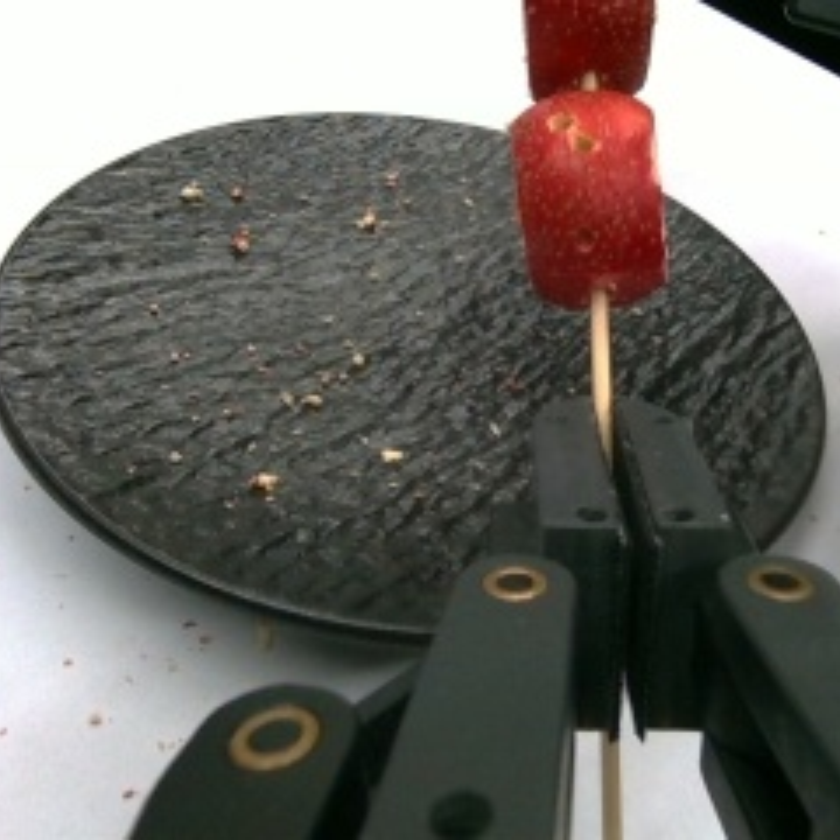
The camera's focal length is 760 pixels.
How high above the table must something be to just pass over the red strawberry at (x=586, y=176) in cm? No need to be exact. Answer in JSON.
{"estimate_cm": 10}
